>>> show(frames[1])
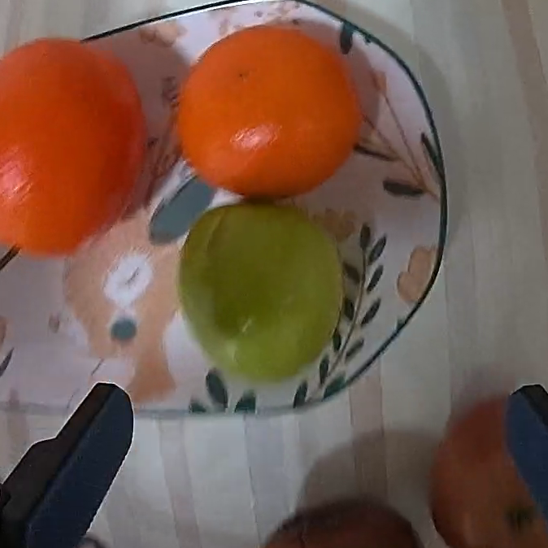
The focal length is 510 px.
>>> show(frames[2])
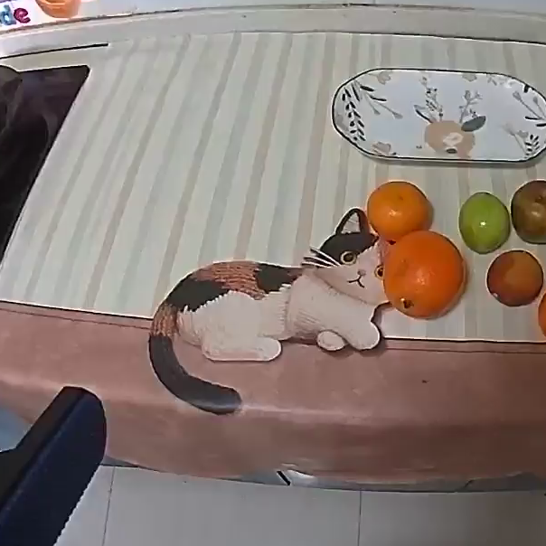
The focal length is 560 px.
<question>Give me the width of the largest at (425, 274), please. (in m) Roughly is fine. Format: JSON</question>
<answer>{"result_m": 0.08}</answer>
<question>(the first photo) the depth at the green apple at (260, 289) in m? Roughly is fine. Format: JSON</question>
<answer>{"result_m": 0.14}</answer>
